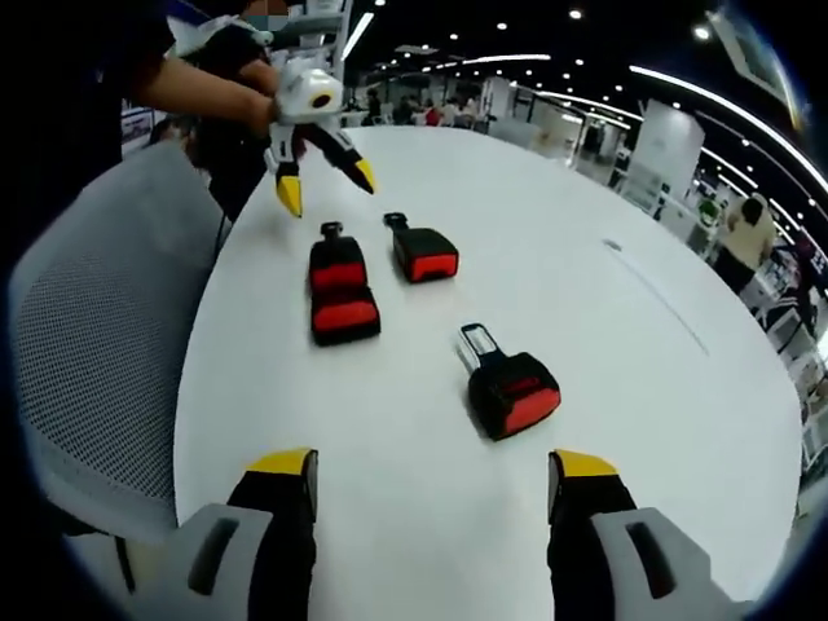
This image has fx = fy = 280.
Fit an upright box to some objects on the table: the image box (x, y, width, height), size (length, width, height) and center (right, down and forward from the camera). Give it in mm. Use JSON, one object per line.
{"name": "black red seatbelt buckle", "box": [461, 323, 100, 117], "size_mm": [97, 49, 29], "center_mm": [53, 40, 179]}

